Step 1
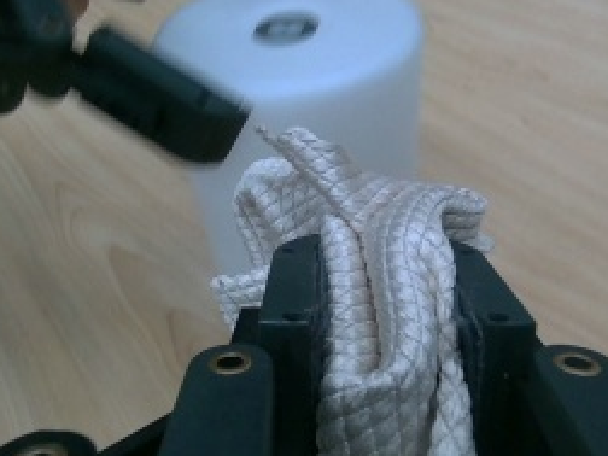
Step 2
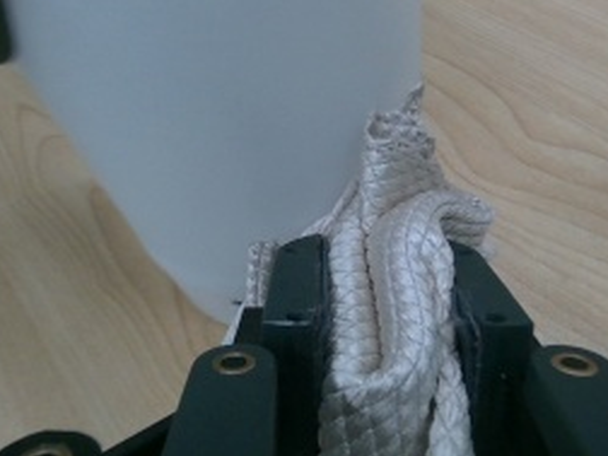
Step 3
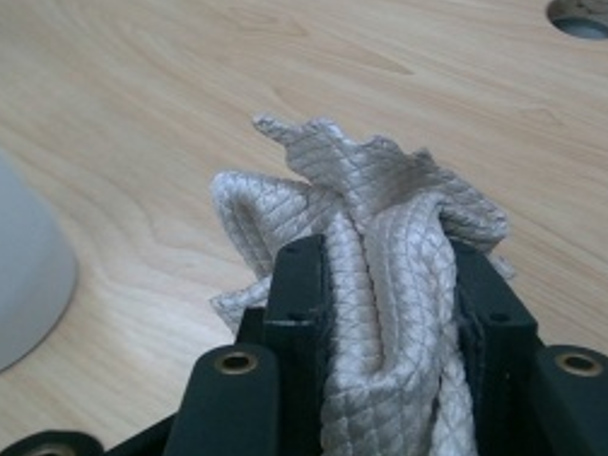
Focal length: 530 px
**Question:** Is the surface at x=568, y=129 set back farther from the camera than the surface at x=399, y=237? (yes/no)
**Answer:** Yes

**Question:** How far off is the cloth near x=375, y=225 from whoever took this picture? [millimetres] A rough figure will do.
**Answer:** 107 mm.

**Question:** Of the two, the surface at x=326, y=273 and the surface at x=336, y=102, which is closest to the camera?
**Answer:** It looks like the surface at x=326, y=273 is nearer.

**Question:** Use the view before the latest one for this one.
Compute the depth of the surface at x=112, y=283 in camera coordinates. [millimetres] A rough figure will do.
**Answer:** I'd say 172 mm.

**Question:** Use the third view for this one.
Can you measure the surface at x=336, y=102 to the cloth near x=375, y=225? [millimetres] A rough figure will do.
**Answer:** Roughly 184 mm.

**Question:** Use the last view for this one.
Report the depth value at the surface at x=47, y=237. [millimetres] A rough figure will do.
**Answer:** The surface at x=47, y=237 sits about 207 mm away.

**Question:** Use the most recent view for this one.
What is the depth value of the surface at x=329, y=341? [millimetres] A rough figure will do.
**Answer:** Roughly 85 mm.

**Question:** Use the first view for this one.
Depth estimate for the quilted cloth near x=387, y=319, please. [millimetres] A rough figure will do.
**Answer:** I'd say 85 mm.

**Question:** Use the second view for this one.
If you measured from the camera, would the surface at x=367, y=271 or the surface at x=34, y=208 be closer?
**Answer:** It looks like the surface at x=367, y=271 is nearer.

